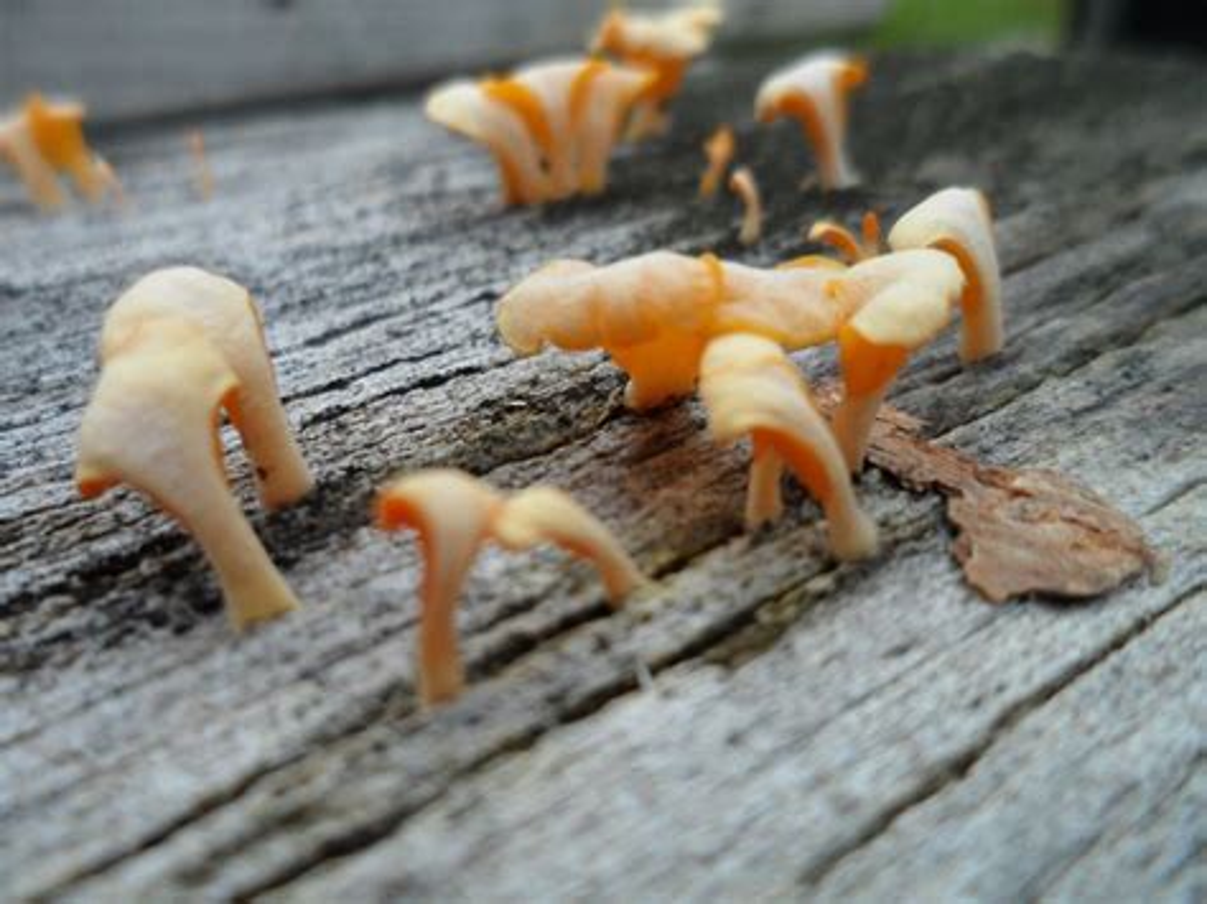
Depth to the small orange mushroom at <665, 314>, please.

About 8.2 cm.

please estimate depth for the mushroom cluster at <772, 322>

About 8.1 cm.

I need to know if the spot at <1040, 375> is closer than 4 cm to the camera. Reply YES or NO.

NO.

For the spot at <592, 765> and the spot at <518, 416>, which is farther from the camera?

The spot at <518, 416>.

